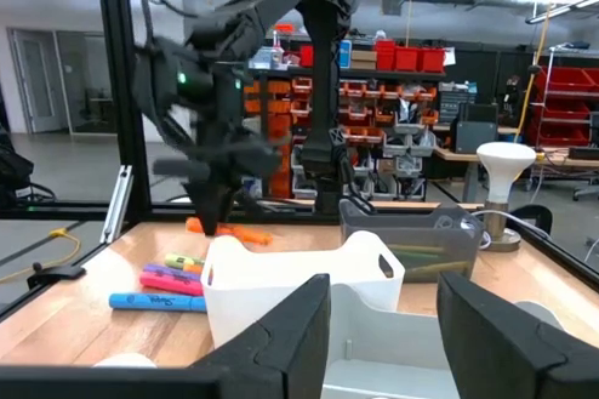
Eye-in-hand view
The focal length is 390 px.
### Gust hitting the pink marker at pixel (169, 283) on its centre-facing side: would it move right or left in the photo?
Left

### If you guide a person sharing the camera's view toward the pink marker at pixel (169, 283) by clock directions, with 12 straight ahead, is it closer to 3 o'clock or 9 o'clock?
9 o'clock

